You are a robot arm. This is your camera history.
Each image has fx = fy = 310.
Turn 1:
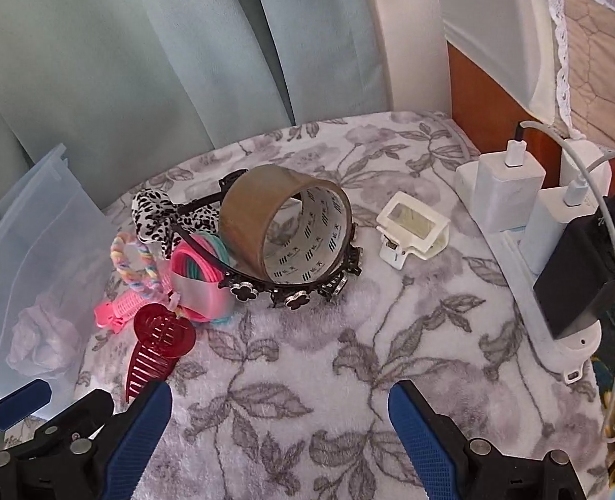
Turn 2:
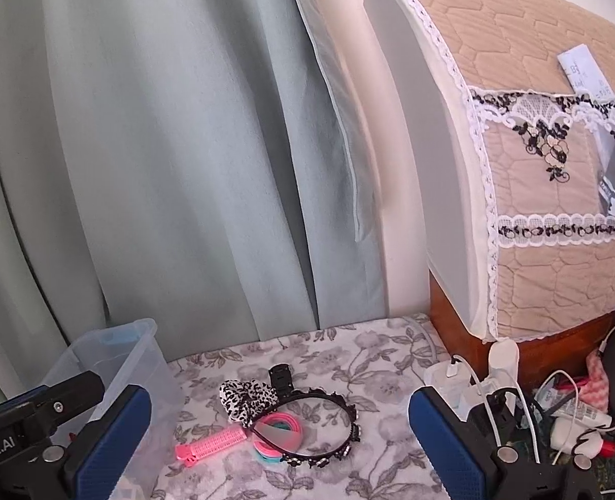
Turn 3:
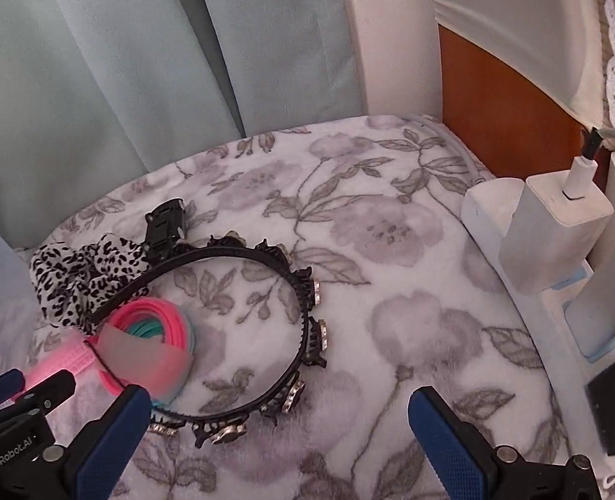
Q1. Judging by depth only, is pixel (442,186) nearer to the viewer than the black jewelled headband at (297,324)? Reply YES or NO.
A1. NO

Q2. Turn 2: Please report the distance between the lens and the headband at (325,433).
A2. About 0.355 metres from the camera.

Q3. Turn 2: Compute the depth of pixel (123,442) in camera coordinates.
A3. It's 0.067 metres away.

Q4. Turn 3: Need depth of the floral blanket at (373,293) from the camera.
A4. 0.168 metres, roughly.

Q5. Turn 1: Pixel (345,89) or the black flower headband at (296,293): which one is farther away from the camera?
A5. Pixel (345,89) is deeper.

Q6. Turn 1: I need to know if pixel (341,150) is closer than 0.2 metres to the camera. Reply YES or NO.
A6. NO

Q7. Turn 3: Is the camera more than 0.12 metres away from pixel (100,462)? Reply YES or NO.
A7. NO

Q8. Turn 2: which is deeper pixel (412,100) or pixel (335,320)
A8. Pixel (335,320) is the farther one.

